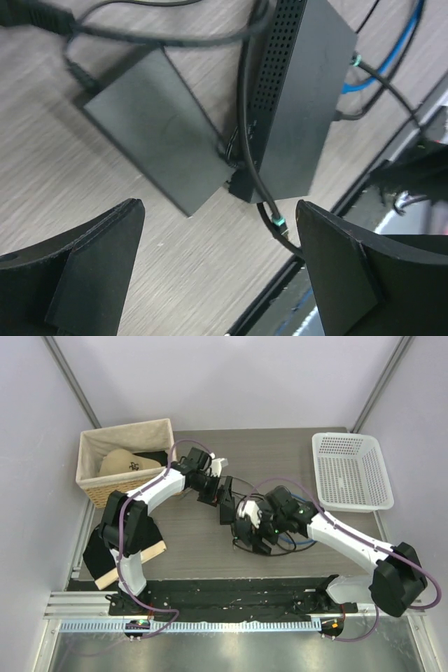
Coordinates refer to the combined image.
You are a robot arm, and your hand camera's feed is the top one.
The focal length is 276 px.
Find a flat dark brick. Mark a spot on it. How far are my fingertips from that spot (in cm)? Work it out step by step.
Where the fingertips would meet: pixel (218, 203), depth ≈ 14.9 cm
Flat dark brick: pixel (147, 127), depth ≈ 16.4 cm
Ahead = object depth − fingertip depth = 16.4 − 14.9 = 1.5 cm
Right of the fingertips ≈ -4.3 cm
Down from the fingertips ≈ -4.4 cm
Distance = √(ahead² + right² + down²) = √(1.5² + (-4.3)² + (-4.4)²) = 6.3 cm
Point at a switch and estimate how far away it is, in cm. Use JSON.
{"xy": [300, 105], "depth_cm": 23.3}
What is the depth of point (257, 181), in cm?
22.0
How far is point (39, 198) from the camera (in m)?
0.176
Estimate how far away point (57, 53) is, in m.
0.157
